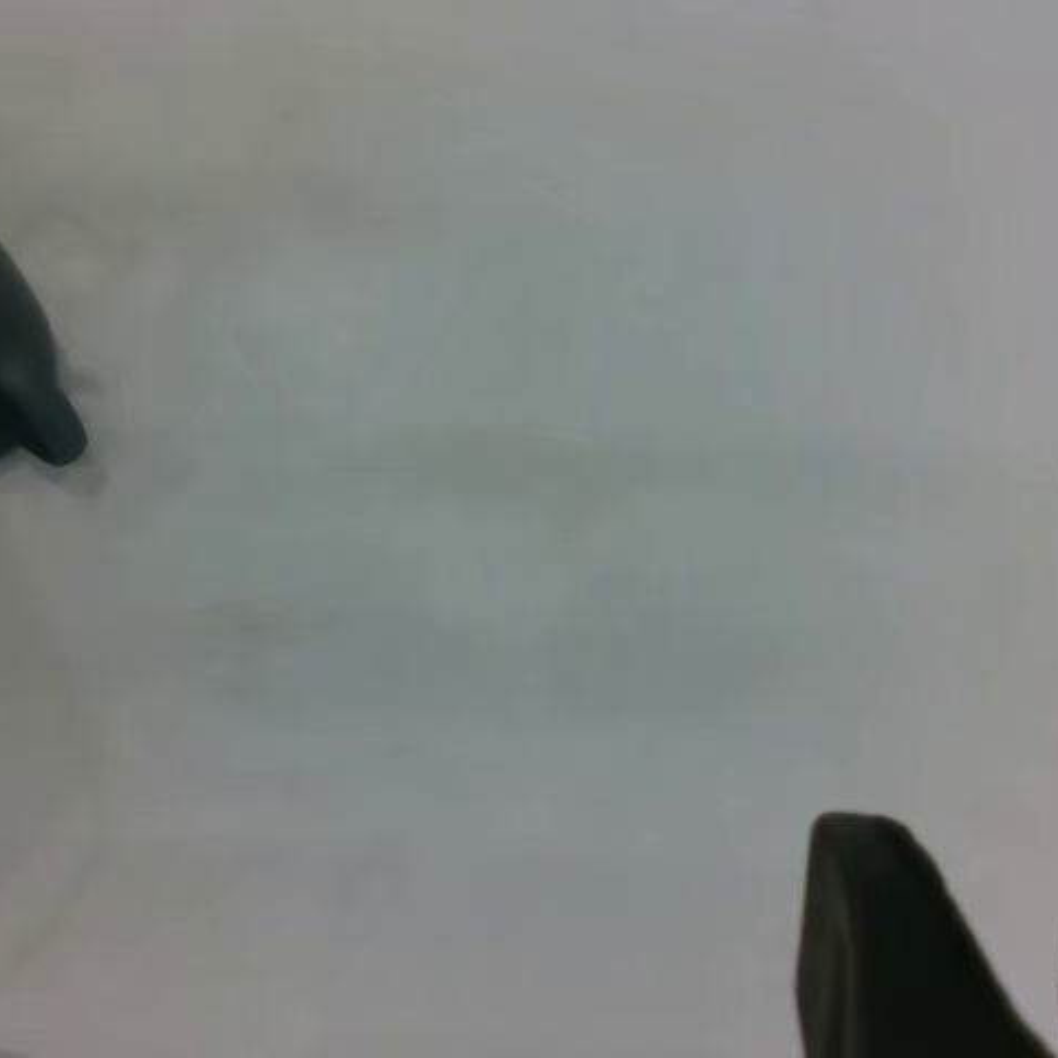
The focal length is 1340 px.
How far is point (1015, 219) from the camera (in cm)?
63.0
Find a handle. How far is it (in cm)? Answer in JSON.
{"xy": [56, 435], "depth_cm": 53.6}
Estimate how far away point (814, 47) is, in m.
0.68
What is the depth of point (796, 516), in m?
0.55
